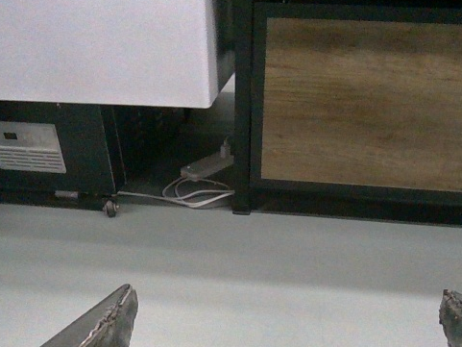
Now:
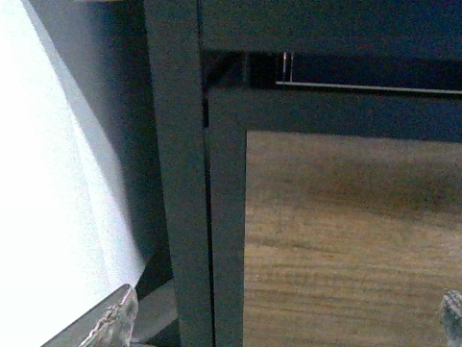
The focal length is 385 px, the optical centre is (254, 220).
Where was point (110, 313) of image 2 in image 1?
on the gripper
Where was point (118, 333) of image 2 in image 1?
on the gripper
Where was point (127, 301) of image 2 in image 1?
on the gripper
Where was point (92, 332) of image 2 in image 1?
on the gripper
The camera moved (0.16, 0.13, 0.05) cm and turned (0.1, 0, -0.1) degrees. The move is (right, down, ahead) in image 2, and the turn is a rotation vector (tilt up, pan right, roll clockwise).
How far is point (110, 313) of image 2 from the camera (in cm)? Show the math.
Same point in image 1: it moves with the camera, so can't triangulate
Depth by eye ≈ 8.4 cm
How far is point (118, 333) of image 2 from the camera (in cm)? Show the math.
Same point in image 1: it moves with the camera, so can't triangulate
Depth by eye ≈ 8.8 cm
